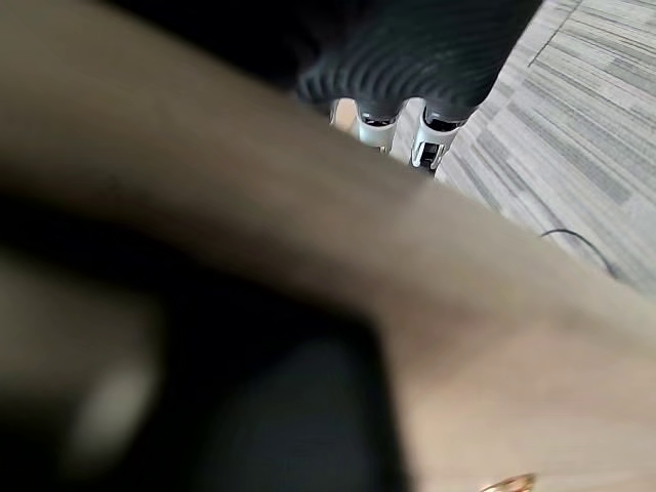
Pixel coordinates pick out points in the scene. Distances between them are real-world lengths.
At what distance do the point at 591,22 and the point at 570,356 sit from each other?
47.56 inches

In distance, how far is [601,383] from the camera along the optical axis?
0.322 ft

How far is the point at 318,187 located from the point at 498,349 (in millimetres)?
56

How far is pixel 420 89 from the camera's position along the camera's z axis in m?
0.08

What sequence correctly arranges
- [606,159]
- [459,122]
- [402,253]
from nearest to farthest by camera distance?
[402,253] < [459,122] < [606,159]

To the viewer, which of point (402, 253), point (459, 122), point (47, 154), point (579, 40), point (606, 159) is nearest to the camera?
point (47, 154)

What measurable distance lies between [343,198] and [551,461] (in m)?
0.14

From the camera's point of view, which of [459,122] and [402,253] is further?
[459,122]

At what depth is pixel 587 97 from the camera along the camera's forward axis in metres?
0.80

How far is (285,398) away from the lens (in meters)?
0.05

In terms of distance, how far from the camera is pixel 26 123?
0.04 metres

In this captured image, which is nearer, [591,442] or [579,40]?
[591,442]

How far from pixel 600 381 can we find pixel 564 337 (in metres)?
0.03

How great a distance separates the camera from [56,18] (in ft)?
0.15

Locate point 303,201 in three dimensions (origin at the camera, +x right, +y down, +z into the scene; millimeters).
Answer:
(-1, -11, 60)

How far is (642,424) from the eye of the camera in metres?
0.11

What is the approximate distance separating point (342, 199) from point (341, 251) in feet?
0.04

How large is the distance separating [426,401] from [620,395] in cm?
7.5

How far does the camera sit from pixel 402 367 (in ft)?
0.22

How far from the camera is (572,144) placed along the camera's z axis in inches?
31.79

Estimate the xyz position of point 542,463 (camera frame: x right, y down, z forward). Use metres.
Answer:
(0.087, 0.076, 0.121)

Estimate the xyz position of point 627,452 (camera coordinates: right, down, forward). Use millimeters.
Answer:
(123, 74, 123)

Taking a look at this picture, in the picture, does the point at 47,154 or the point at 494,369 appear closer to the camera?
the point at 47,154
